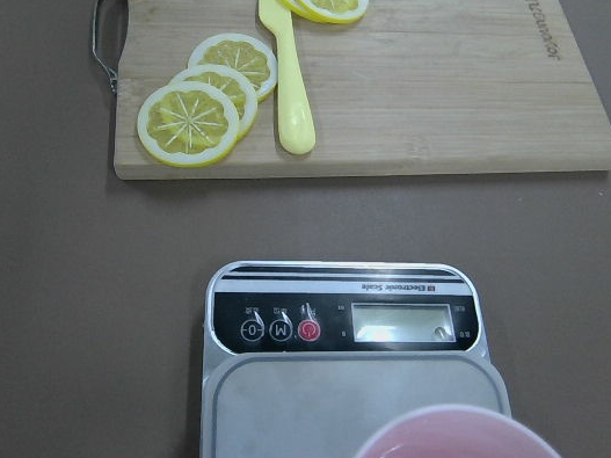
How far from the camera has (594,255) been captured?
1.129 ft

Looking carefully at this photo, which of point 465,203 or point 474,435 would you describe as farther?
point 465,203

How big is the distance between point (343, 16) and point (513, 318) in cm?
22.6

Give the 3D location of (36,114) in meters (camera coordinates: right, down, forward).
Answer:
(-0.167, -0.071, 0.333)

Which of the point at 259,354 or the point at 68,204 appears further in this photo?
the point at 68,204

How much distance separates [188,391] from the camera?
0.27 metres

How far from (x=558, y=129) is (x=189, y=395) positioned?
29.2 centimetres

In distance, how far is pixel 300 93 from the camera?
0.34 m

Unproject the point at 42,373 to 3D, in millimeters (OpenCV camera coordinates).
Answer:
(-131, 72, 264)

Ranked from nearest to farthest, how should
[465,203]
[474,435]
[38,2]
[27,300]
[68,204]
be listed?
[474,435]
[27,300]
[68,204]
[465,203]
[38,2]

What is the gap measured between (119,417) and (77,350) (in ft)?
0.14

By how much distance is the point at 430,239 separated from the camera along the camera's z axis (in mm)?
332

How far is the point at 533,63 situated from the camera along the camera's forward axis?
0.40 m

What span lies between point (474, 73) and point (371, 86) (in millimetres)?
78

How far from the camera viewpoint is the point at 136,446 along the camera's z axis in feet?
0.84

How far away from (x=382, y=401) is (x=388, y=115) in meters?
0.19

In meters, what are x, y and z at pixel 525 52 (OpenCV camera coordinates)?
(0.159, -0.128, 0.399)

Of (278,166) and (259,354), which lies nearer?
(259,354)

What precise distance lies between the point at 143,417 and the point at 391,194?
0.640 feet

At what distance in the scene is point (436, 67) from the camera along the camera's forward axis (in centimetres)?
37.8

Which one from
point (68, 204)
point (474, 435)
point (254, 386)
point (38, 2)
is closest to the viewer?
point (474, 435)

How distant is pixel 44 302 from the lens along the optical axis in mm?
281

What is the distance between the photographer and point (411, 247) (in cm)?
32.7
